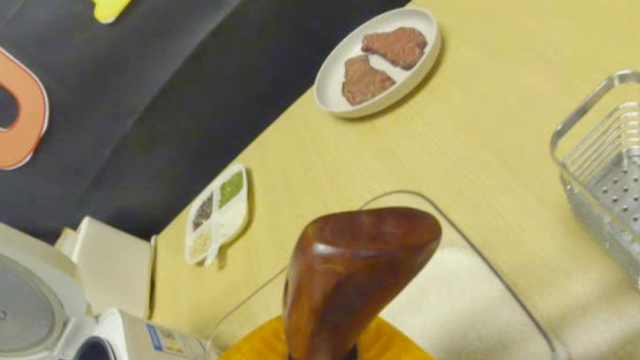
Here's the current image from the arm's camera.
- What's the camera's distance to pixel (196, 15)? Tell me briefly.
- Pixel (196, 15) sits 58.3 cm from the camera.
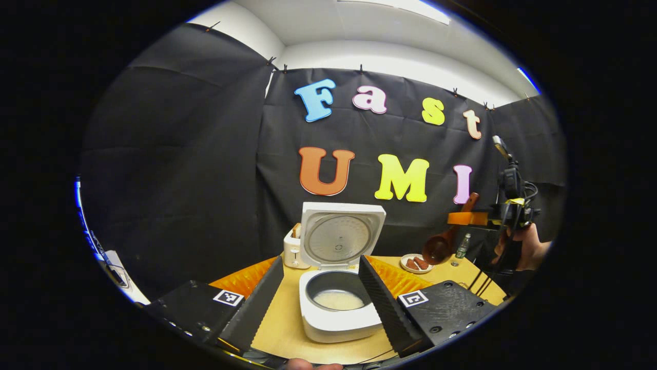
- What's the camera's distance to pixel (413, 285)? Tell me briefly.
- Pixel (413, 285) sits 8.0 cm from the camera.
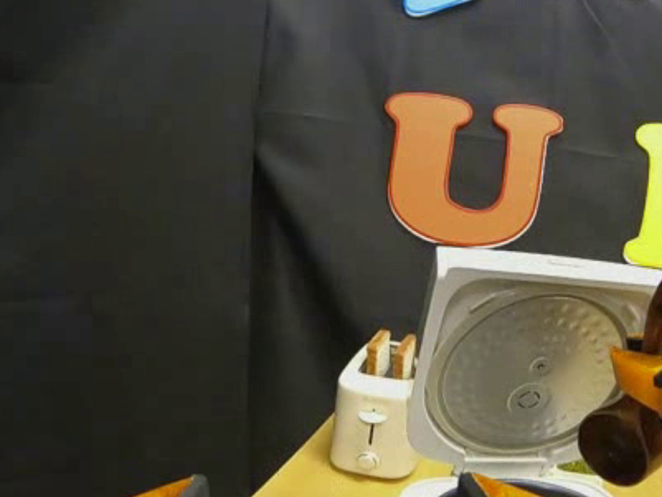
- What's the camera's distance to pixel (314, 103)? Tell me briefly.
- Pixel (314, 103) sits 91.6 cm from the camera.
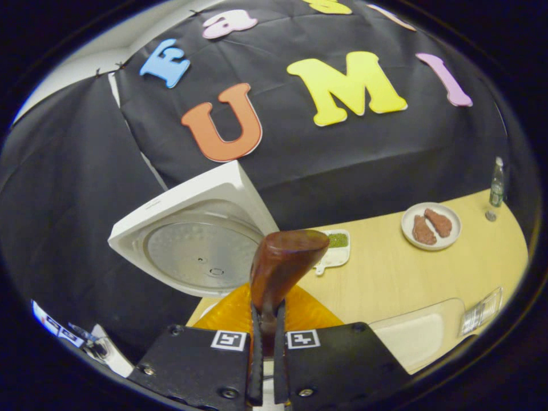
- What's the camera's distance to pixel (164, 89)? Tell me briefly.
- Pixel (164, 89) sits 51.0 cm from the camera.
